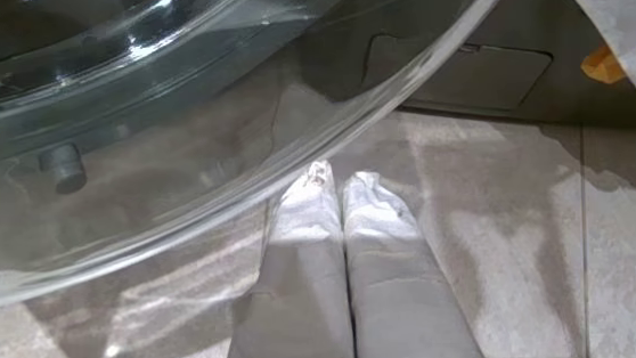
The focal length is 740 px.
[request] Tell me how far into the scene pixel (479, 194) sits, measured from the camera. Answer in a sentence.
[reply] Pixel (479, 194) sits 81.9 cm from the camera.
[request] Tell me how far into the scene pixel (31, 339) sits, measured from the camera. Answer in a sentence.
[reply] Pixel (31, 339) sits 71.3 cm from the camera.
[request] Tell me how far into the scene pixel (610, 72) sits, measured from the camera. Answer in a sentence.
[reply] Pixel (610, 72) sits 68.2 cm from the camera.
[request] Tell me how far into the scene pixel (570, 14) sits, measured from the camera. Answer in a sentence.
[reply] Pixel (570, 14) sits 66.1 cm from the camera.
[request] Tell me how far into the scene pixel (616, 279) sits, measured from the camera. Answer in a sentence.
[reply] Pixel (616, 279) sits 79.3 cm from the camera.
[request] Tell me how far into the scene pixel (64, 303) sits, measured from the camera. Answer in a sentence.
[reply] Pixel (64, 303) sits 73.2 cm from the camera.
